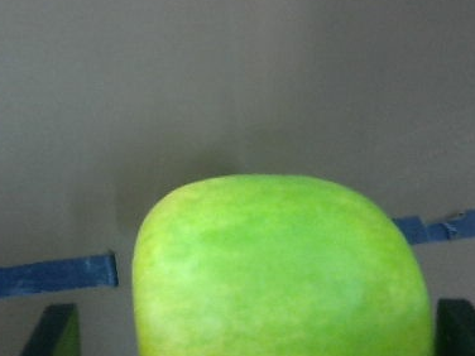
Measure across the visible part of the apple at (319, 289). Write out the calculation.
True size ~ 7.2 cm
Edge pixels: (133, 289), (426, 289)
Size in pixels = 426 - 133 = 293 px
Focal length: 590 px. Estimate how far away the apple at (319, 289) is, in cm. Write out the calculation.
Distance from the camera = focal length * true size / size in pixels = 590 * 7.2 / 293 = 14.5 cm
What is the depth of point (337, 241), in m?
0.141
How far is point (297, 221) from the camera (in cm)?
14.4
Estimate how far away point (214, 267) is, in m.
0.138
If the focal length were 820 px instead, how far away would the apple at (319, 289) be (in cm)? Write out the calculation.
Distance from the camera = focal length * true size / size in pixels = 820 * 7.2 / 293 = 20.2 cm
